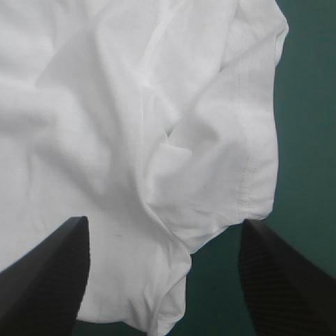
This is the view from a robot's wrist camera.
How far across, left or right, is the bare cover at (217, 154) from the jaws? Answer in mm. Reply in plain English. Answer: The lateral move that lines the hand up with the bare cover at (217, 154) is 36 mm to the right.
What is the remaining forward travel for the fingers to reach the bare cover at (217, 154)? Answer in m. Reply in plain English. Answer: The approach-axis offset between the TCP and the bare cover at (217, 154) is 0.108 m.
